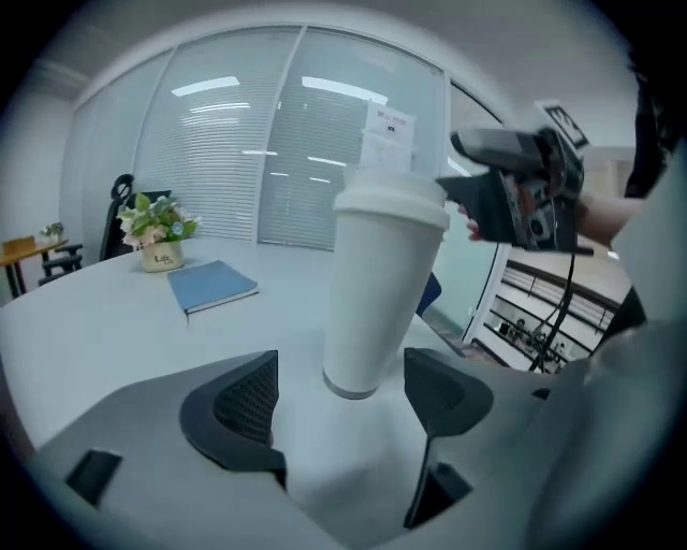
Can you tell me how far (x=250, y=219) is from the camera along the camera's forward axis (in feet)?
2.692

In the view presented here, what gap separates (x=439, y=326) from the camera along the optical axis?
6.074 ft

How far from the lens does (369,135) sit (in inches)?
31.22

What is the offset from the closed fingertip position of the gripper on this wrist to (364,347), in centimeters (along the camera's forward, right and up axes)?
(1.4, 0.8, -0.5)

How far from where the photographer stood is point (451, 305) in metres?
1.746

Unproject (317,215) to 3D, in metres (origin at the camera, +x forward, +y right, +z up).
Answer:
(0.900, -0.155, 0.344)

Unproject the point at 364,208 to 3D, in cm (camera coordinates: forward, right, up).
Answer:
(9.2, 1.2, 3.9)

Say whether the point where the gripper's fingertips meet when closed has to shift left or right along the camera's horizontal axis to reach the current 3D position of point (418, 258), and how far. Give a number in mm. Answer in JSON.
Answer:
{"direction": "right", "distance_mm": 41}

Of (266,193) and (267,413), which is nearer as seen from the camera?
(267,413)

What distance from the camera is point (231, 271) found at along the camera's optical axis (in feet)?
1.191

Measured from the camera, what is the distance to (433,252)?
0.107 meters

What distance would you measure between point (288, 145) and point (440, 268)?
201.5 cm

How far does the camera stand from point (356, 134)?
78.2 cm

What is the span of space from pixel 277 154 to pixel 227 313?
91.0 centimetres

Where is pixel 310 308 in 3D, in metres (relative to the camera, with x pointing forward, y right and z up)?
(0.305, -0.064, -0.066)

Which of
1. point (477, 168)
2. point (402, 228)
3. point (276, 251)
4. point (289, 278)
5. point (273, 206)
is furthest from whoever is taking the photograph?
point (477, 168)

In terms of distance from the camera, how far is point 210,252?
53.2cm

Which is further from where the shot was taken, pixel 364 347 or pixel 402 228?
pixel 364 347

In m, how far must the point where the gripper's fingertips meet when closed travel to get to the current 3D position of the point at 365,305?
0.032

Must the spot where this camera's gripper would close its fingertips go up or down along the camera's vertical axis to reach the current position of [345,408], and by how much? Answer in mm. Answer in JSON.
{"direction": "down", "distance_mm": 76}

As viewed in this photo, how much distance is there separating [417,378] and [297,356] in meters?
0.158

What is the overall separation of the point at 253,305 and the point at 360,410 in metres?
0.245

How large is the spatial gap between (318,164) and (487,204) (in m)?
0.914

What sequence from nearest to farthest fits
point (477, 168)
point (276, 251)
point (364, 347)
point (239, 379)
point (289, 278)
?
1. point (239, 379)
2. point (364, 347)
3. point (289, 278)
4. point (276, 251)
5. point (477, 168)

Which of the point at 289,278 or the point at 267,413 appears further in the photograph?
the point at 289,278

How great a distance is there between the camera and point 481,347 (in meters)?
1.509

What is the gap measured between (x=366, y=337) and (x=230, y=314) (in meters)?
0.235
